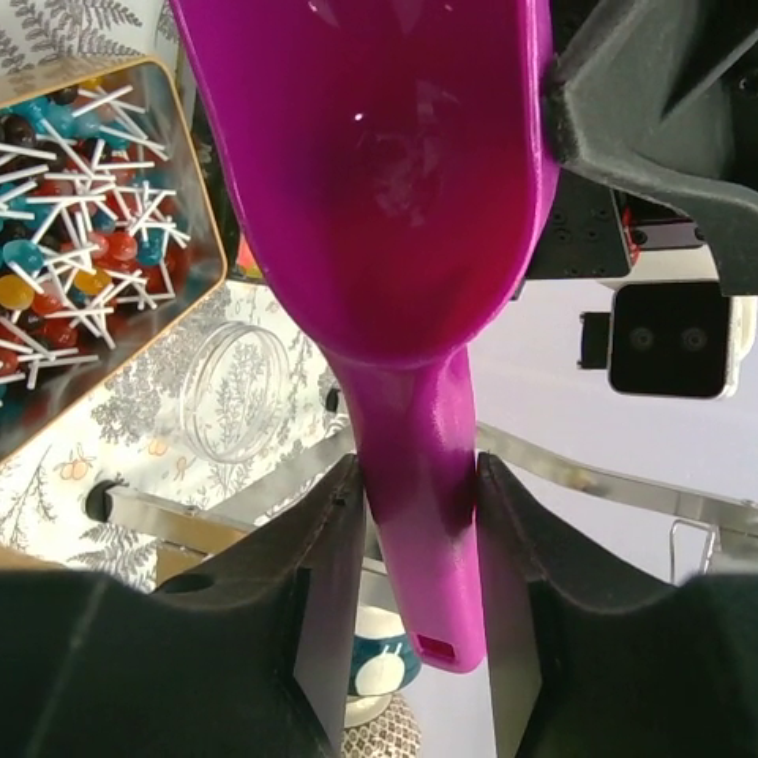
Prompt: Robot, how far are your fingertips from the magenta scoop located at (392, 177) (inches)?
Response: 2.9

